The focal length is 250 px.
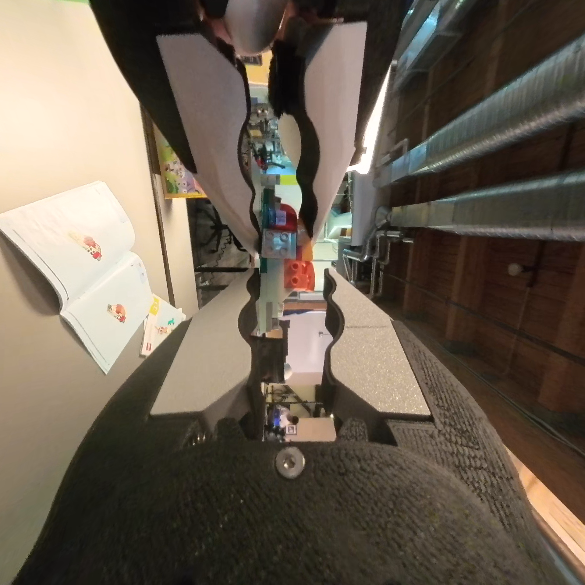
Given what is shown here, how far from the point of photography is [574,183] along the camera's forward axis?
1.54 metres

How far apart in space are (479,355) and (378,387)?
3.91m

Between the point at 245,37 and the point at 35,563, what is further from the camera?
the point at 245,37

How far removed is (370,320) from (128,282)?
0.46 meters

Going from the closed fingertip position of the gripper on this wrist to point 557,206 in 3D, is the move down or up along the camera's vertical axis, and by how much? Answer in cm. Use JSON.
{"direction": "up", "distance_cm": 55.9}

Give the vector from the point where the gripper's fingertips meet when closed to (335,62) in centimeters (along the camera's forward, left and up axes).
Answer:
(-6.5, -1.6, 6.9)

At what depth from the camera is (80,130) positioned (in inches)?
13.54

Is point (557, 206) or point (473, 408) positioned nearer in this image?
point (473, 408)

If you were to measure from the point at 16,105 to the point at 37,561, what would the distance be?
16.31 inches

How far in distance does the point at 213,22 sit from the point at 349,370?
0.13 metres

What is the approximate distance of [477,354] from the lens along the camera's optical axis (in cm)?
312.4

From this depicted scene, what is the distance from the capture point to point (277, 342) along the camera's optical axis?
221.1 centimetres

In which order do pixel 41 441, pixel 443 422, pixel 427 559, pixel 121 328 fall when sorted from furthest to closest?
pixel 121 328 → pixel 41 441 → pixel 443 422 → pixel 427 559

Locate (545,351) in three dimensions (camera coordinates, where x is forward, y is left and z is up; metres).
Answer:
(2.309, -2.377, -0.557)

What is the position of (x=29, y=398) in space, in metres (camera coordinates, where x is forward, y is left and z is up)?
(0.271, 0.291, -0.117)

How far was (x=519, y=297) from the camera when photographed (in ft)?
8.41

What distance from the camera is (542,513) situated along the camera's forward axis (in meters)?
2.29

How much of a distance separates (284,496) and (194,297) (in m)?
0.77

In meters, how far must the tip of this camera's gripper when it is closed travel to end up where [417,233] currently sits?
4.44

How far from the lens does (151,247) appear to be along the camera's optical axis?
20.50 inches

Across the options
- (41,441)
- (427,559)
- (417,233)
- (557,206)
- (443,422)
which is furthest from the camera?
(417,233)

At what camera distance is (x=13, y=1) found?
26.0 centimetres

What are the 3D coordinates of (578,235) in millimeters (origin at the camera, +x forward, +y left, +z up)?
(1529, -1781, 356)

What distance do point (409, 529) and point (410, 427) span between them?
2.2cm

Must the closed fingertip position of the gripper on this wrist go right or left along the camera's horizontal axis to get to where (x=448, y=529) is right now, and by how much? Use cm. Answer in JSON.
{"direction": "right", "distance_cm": 2.7}

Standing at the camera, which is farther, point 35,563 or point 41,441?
point 41,441

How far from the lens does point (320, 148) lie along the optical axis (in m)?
0.11
